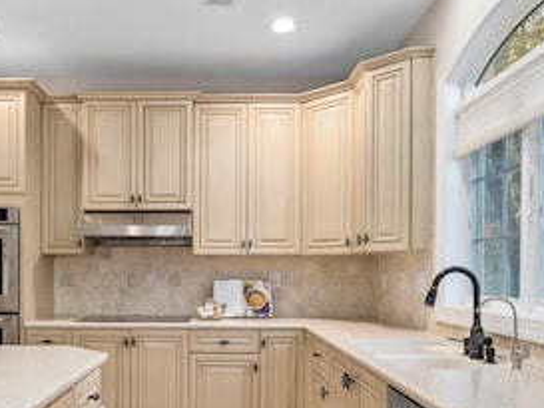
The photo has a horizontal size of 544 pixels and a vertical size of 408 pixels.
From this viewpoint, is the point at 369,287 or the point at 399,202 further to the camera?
the point at 369,287

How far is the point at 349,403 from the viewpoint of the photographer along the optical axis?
2181mm

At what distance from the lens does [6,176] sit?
10.6ft

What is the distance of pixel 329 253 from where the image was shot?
3542 mm

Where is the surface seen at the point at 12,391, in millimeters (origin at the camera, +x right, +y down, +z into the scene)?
(-689, 496, 1233)

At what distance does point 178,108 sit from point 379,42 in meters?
1.40

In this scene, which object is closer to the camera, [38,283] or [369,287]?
[38,283]

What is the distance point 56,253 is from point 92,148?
79 centimetres

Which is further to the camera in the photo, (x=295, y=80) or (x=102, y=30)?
(x=295, y=80)

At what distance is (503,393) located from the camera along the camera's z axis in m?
1.48

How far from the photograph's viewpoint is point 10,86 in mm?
3325

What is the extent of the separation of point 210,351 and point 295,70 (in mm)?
2160

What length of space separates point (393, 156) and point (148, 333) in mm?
1852

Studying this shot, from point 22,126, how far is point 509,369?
305 cm

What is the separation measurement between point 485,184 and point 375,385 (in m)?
1.40

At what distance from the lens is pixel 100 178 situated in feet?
11.6

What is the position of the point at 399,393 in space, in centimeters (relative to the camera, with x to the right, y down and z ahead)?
(40, 61, 161)

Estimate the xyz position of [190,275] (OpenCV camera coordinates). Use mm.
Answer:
(-643, 567, 3865)

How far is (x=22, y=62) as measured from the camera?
3.71 meters

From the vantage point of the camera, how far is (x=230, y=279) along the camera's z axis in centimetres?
389

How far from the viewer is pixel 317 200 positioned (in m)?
3.62
